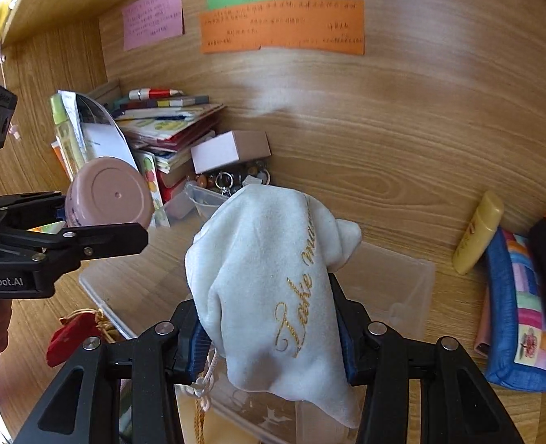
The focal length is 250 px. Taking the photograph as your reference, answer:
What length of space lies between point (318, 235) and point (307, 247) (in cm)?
1.8

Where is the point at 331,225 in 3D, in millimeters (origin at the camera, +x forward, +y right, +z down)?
(111, 26, 1)

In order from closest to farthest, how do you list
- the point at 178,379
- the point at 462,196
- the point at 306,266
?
the point at 178,379
the point at 306,266
the point at 462,196

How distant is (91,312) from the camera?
0.644 feet

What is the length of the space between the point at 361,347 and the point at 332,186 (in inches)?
10.44

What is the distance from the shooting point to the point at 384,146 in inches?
10.11

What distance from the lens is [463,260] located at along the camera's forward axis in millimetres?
237

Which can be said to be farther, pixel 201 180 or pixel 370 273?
pixel 201 180

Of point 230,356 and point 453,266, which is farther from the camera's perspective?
point 453,266

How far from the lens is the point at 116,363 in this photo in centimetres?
6.1

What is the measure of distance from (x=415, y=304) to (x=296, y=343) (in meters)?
0.14

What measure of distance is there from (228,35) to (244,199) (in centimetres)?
26.9

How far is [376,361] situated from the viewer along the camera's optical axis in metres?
0.07

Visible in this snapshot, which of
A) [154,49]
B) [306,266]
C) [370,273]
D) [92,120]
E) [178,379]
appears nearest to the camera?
[178,379]

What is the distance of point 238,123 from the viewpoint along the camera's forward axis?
1.060ft

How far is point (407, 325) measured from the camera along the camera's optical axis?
167 millimetres

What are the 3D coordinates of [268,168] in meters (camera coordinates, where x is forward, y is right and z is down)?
(0.344, -0.006, -0.074)

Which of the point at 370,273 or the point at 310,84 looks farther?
the point at 310,84

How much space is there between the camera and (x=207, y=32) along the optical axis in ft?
0.83

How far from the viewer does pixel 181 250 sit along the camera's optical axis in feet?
0.98

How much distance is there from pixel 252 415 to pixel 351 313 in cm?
14.4

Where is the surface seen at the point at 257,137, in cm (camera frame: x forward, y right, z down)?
(29.8, -1.9, -10.4)

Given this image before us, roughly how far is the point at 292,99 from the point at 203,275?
0.25 meters
